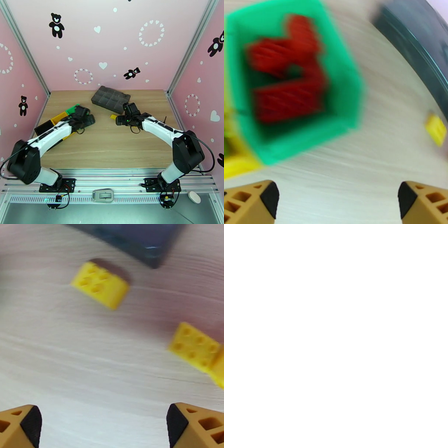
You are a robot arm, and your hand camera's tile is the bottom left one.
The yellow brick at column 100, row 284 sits 13.6 centimeters from the gripper's fingertips.
